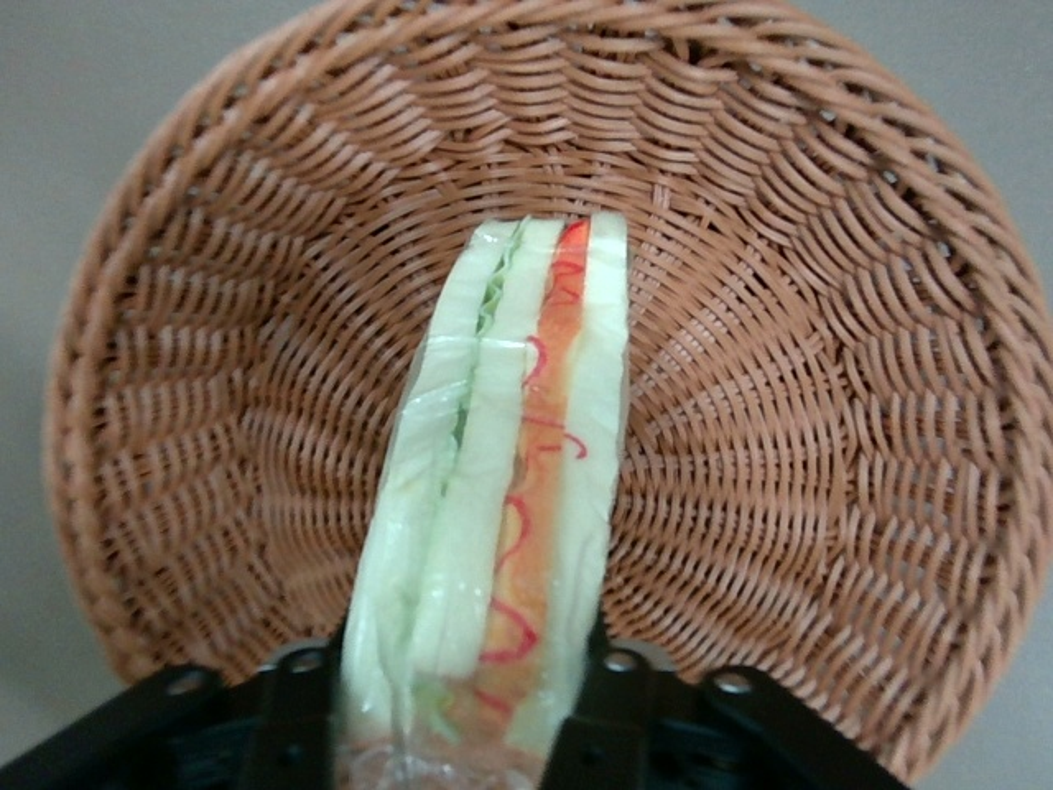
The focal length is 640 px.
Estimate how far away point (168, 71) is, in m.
0.219
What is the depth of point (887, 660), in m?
0.207
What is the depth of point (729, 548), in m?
0.230
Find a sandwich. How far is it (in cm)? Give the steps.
Location: (502, 494)
Opposite edges: (380, 484), (610, 526)
Span in the image = √((610 - 380)² + (526 - 484)²) = 234 px
Physical span ≈ 5.2 cm
Distance from the camera = focal length × physical span / span in the image = 640 × 5.2 / 234 = 14.2 cm
